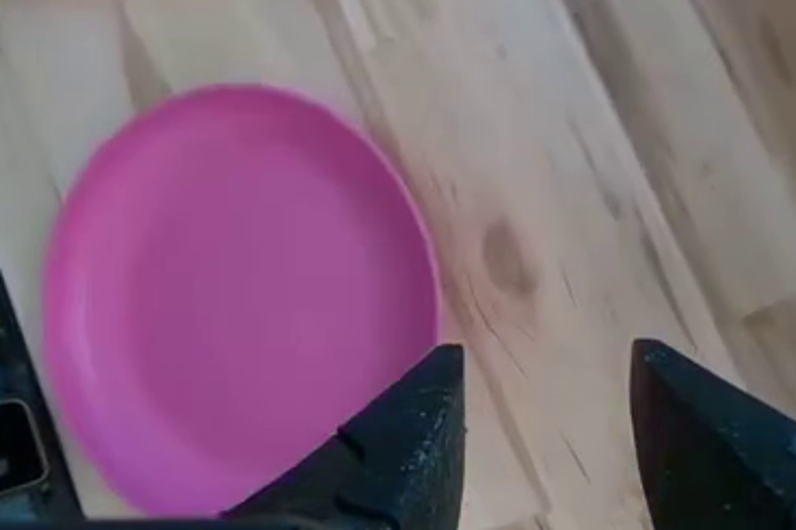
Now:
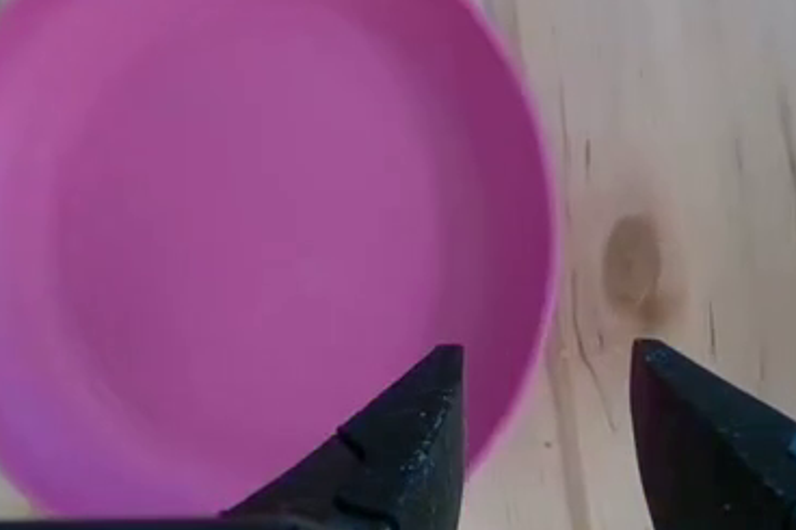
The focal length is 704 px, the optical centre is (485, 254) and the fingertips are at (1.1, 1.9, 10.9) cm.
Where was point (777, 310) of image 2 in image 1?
[606, 258]
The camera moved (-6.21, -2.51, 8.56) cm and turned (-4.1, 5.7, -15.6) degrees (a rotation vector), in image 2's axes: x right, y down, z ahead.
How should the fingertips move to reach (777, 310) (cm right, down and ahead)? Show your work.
In image 1: (606, 258)
Lens distortion: small
Without the rotation = (606, 258) rotated by (4.1, -5.7, 15.6) degrees = (537, 231)
Parallax in x = 537 - 777 = -240 px
Pixels from centre = 537 - 485 = 52 px
Depth = (focal length × move right - pixels from centre × move ahead) / parallax = (704 × (-6.21) - 52 × 8.56) / (-240) = (-4371.84 - 445.12) / (-240) = -4816.96 / (-240) = 20.1 cm
Right of the camera = (x - centre x) × depth / focal length = (777 - 485) × 20.1 / 704 = 8.3 cm
Down from the camera = (y - centre y) × depth / focal length = (310 - 254) × 20.1 / 704 = 1.6 cm
Offset = (right, down, depth) - fingertips = (8.3, 1.6, 20.1) - (1.1, 1.9, 10.9) = (7.2, -0.3, 9.2) cm
Would closing now pinch that exact spot? no
